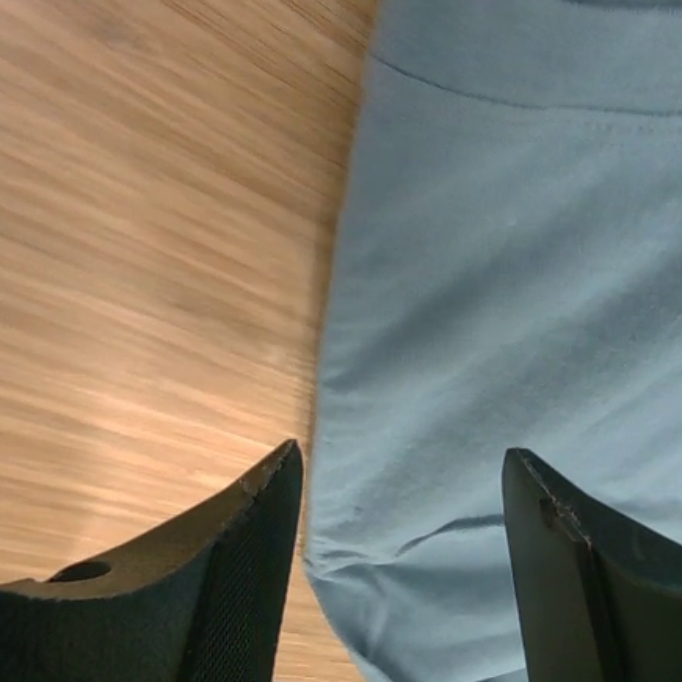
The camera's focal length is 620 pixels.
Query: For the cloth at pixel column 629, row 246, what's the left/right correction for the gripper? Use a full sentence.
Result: Taken left-right from the claw, the cloth at pixel column 629, row 246 is located 5.9 cm right.
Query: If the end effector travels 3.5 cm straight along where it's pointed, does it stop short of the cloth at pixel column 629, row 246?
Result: Yes
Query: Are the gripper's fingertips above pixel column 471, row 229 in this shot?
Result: No.
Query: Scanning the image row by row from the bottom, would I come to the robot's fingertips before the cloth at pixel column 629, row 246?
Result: Yes.
